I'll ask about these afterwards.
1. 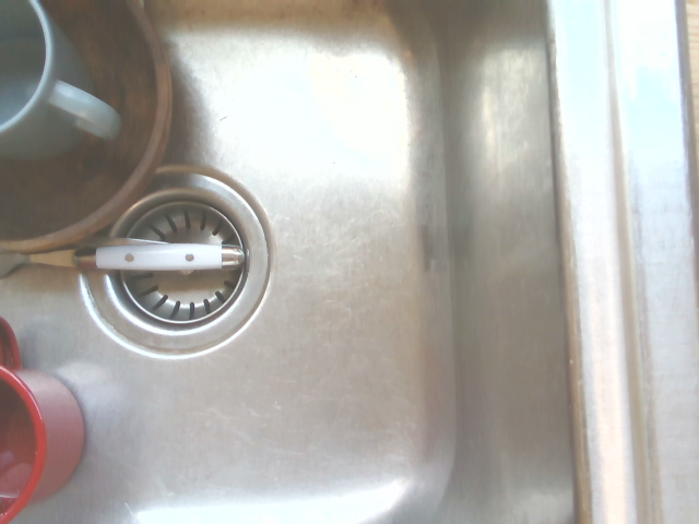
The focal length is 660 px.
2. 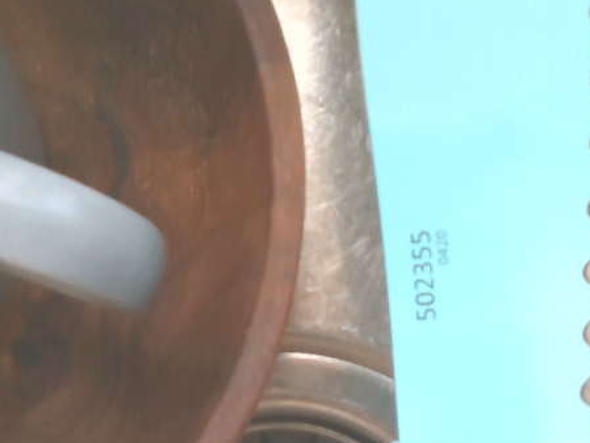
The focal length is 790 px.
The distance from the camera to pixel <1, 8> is 17 cm.
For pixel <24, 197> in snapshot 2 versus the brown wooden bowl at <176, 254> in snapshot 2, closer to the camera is pixel <24, 197> in snapshot 2.
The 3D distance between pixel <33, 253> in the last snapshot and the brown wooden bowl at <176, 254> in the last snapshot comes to 7 cm.
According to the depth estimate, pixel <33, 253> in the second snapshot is 10 cm from the camera.
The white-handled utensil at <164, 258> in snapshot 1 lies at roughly 40 cm from the camera.
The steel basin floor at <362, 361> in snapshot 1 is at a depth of 41 cm.
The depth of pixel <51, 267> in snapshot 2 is 10 cm.
